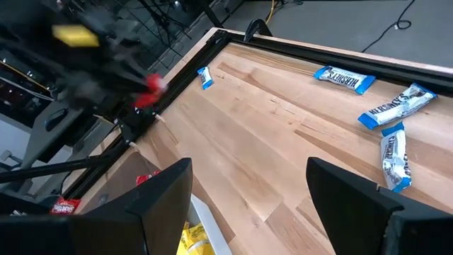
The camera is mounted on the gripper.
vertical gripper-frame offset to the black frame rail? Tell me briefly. About 1.3 cm up.
